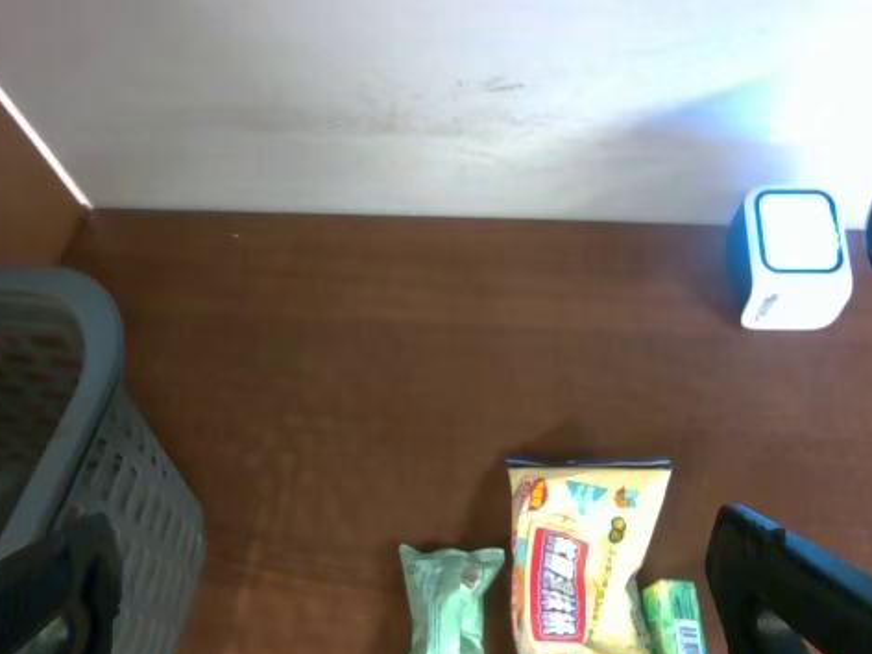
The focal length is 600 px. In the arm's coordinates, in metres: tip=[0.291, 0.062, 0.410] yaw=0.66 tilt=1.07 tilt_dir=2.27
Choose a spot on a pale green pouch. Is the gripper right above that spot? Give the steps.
Pale green pouch: at (446, 573)
Spot straight below the gripper: below the picture
Error right in the picture ≈ -0.005 m
Error up in the picture ≈ 0.083 m
Picture right, in the arm's axes = (cos(yaw), sin(yaw)) = (cos(0.66), sin(0.66)) = (0.790, 0.613)
Picture up, in the arm's axes = (-sin(yaw), cos(yaw)) = (-0.613, 0.790)
Move = error right · picture right + error up · picture up = -0.005 · (0.790, 0.613) + 0.083 · (-0.613, 0.790) = (-0.055, 0.063) m
Target = tip + move = (0.291, 0.062) + (-0.055, 0.063) = (0.236, 0.125) m
Length of the move = √((-0.055)² + 0.063²) = 0.084 m
Lined up (within 0.02 m)? 0.084 ≥ 0.02, so no
